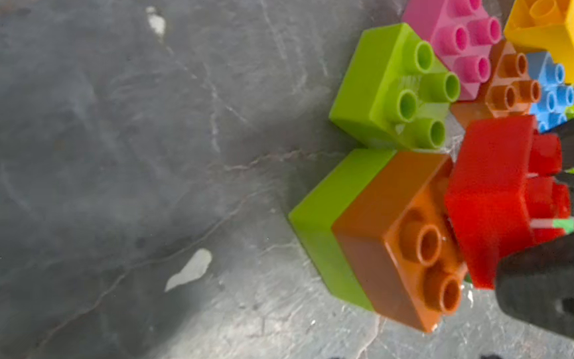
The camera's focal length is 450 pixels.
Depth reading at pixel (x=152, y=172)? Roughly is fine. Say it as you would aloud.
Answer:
one hundred thirteen millimetres
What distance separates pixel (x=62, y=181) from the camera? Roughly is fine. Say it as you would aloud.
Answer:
one hundred four millimetres
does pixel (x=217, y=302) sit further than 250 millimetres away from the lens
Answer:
no
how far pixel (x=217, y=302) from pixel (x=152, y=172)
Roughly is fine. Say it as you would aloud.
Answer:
thirty-five millimetres
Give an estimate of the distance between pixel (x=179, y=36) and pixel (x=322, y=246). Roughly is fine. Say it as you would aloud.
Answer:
sixty-two millimetres
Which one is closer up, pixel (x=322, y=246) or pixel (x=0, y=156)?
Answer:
pixel (x=0, y=156)
